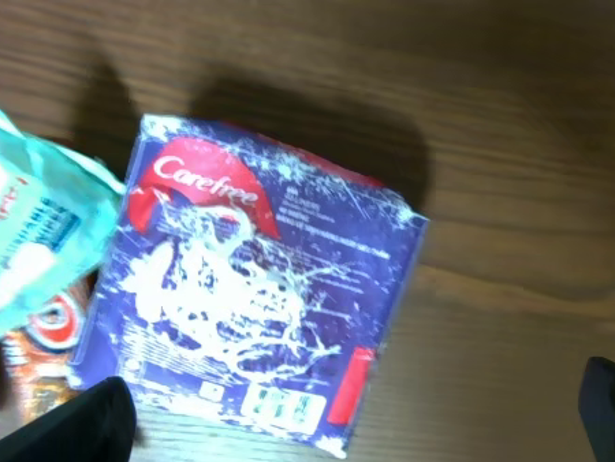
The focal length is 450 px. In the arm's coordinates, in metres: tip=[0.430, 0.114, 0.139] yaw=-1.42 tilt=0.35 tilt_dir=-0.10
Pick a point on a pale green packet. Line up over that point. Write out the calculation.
Pale green packet: at (18, 241)
Where the gripper would land: (325, 310)
Offset right in the picture ≈ -0.124 m
Offset up in the picture ≈ 0.028 m
Picture right, in the arm's axes = (cos(yaw), sin(yaw)) = (cos(-1.42), sin(-1.42)) = (0.150, -0.989)
Picture up, in the arm's axes = (-sin(yaw), cos(yaw)) = (0.989, 0.150)
Move = offset right × picture right + offset up × picture up = -0.124 × (0.150, -0.989) + 0.028 × (0.989, 0.150) = (0.009, 0.127) m
Target = tip + move = (0.430, 0.114) + (0.009, 0.127) = (0.439, 0.241) m
Length of the move = √(0.009² + 0.127²) = 0.127 m
Lined up already (within 0.02 m)? 0.127 ≥ 0.02, so no
